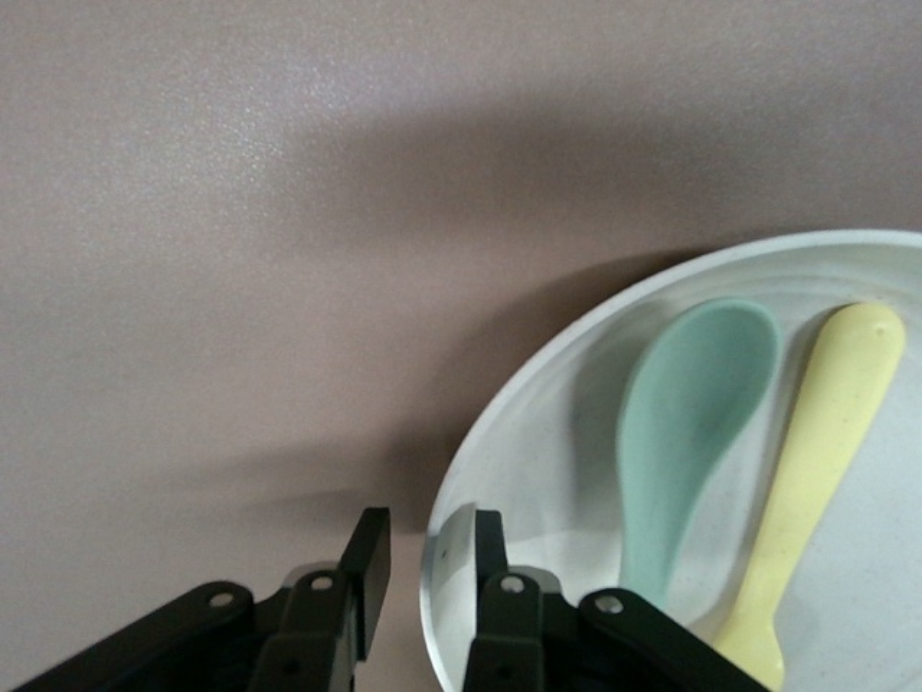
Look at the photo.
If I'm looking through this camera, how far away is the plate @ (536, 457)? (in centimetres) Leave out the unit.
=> 15.7
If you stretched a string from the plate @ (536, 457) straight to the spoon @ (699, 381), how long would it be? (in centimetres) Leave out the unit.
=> 4.8
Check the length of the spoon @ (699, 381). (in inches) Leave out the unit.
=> 3.0
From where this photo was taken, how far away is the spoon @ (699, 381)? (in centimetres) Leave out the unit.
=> 14.6
